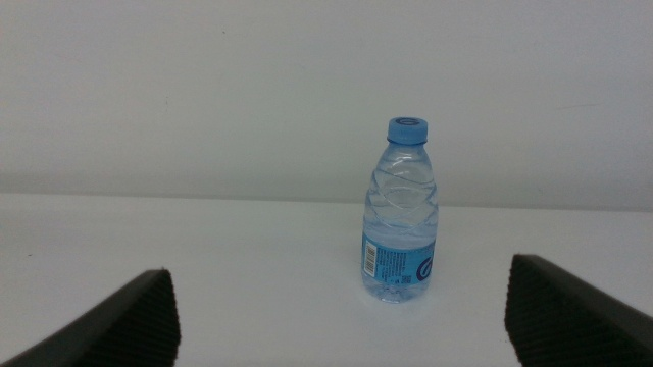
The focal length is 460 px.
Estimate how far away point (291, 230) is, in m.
0.554
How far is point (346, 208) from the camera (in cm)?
60.8
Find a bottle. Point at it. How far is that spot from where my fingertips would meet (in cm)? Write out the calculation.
Where the fingertips would meet: at (347, 309), depth ≈ 11.9 cm
Bottle: at (400, 219), depth ≈ 37.0 cm
Ahead = object depth - fingertip depth = 37.0 - 11.9 = 25.1 cm
Right of the fingertips ≈ 5.8 cm
Down from the fingertips ≈ -0.5 cm
Straight-line distance = sqrt(ahead^2 + right^2 + down^2) = sqrt(25.1^2 + 5.8^2 + (-0.5)^2) = 25.8 cm
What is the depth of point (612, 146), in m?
0.624
